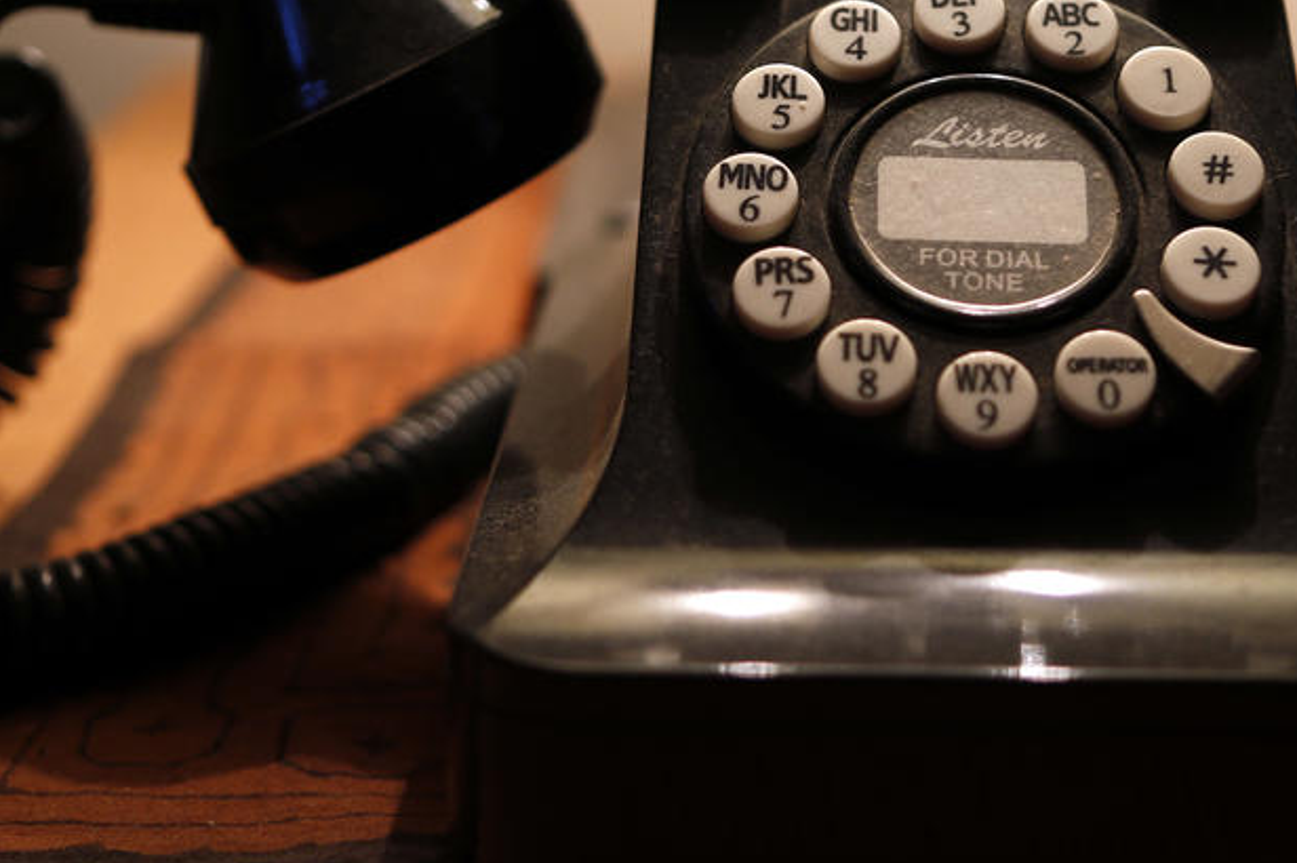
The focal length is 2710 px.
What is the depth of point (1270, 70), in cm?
42.0
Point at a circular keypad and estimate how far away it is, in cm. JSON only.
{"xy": [984, 217], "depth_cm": 39.6}
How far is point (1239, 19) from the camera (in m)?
0.42
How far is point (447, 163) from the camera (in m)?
0.44
